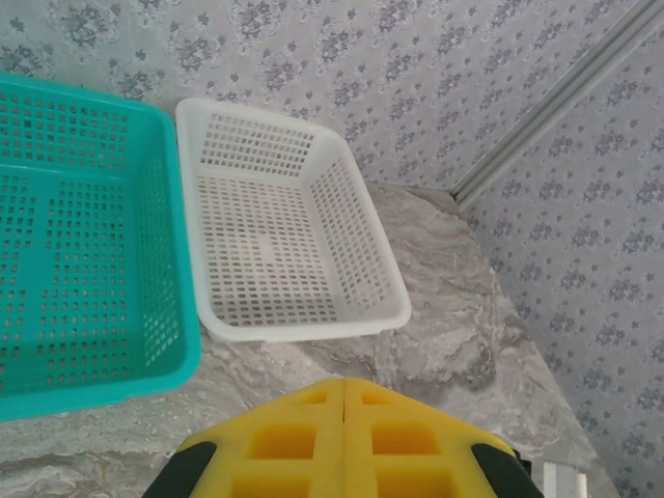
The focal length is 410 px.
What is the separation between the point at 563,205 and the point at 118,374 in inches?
31.47

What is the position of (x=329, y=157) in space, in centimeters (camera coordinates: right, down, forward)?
(-1.2, -14.9, 65.9)

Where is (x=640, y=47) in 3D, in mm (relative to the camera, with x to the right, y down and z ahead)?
(517, -345, 686)

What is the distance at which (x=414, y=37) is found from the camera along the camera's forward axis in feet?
1.92

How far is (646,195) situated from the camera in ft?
2.23

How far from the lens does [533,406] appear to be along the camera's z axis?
2.199ft

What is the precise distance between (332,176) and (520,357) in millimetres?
461

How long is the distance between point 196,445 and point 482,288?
789mm

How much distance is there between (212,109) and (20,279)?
0.30 metres

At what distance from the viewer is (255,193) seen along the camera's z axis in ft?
2.09

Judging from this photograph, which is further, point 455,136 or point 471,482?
point 455,136

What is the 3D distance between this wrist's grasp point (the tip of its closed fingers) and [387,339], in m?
0.52

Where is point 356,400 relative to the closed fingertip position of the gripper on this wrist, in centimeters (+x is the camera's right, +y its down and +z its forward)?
(0.2, -0.6, -1.4)

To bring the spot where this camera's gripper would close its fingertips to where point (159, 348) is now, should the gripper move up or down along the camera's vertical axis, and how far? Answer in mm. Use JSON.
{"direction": "down", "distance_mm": 60}

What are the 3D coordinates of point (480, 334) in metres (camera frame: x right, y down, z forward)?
(0.251, 0.148, 0.708)

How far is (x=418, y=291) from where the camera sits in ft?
2.29

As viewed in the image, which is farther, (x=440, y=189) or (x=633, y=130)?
(x=440, y=189)

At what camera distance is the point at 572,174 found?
2.564 feet

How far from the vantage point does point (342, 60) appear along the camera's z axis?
0.58m

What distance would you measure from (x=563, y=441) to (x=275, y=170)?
0.65 meters

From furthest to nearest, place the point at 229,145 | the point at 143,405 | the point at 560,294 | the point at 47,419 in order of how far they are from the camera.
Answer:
the point at 560,294 > the point at 229,145 > the point at 143,405 > the point at 47,419

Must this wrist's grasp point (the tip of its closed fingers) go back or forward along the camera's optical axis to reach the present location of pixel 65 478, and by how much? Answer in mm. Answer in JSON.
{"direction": "forward", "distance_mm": 251}

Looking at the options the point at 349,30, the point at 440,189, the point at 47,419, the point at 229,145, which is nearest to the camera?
the point at 47,419

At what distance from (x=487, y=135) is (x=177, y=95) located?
60.2 centimetres

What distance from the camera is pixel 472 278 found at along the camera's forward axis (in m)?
0.79

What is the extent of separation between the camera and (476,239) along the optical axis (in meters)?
0.88

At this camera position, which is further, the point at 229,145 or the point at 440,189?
the point at 440,189
